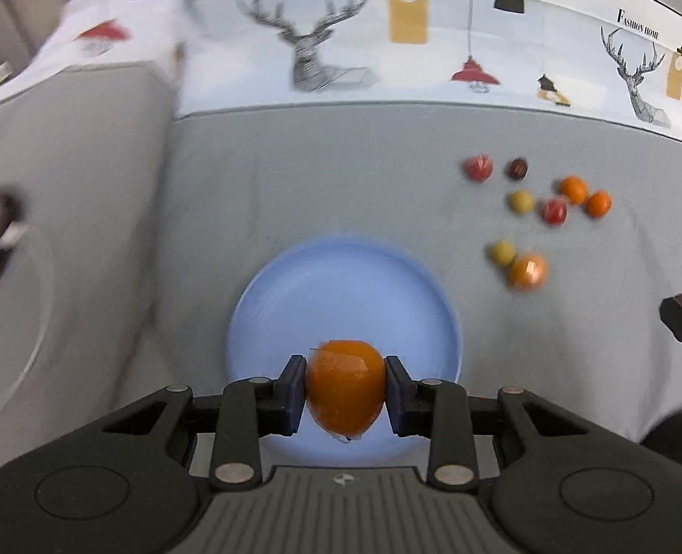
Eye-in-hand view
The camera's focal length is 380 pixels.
The point at (385, 133) sits 441 millimetres from the camera.
Measured from the camera, the point at (143, 333) is 313 millimetres away.
The z-distance from the camera to the point at (348, 66) is 487 millimetres.
The straight-line distance between the point at (440, 321) and the point at (525, 58) is 484 millimetres.
In camera coordinates, the point at (539, 48) has a depth of 476 millimetres.
From where the picture was taken, the point at (432, 158) is about 427 millimetres away.
